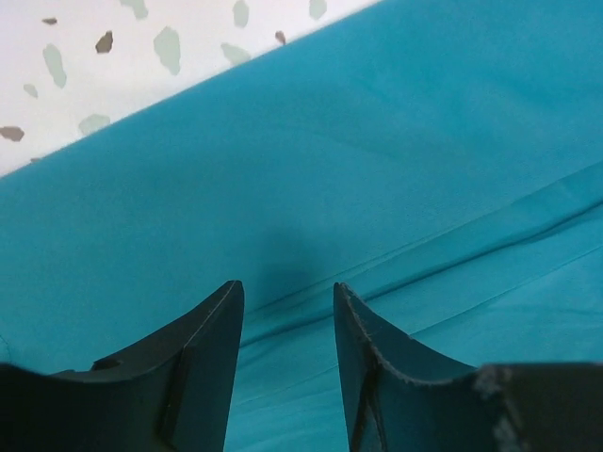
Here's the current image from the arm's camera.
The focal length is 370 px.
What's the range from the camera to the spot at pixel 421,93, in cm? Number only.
17.2
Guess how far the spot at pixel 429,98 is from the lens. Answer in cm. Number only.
17.3
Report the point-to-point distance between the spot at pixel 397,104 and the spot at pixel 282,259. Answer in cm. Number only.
9.2
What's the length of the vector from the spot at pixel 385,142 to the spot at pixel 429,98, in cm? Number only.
2.9
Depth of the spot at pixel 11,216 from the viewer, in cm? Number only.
16.5
